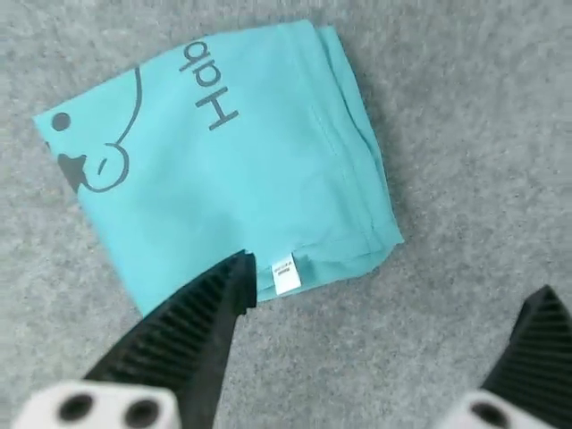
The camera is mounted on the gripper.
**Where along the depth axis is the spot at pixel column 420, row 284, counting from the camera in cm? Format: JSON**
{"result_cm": 25.0}

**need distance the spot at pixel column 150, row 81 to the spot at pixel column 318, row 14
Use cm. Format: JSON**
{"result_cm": 10.0}

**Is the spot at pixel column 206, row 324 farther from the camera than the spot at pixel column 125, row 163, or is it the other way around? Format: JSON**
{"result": "spot at pixel column 125, row 163"}

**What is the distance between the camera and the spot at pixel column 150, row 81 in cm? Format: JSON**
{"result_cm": 21.1}

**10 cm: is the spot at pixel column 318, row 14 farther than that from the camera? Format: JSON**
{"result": true}

